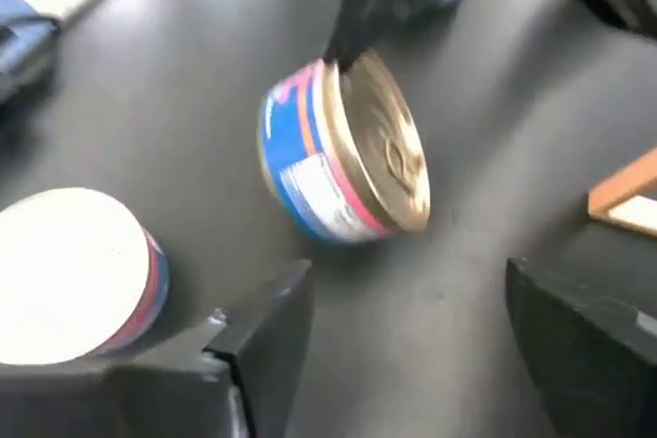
[request] Lateral offset direction of the salmon can at pixel 339,144 relative to the TCP: left or right?
[reply] left
[request] What forward advance puts the fingertips level with the salmon can at pixel 339,144?
[reply] around 2.2 in
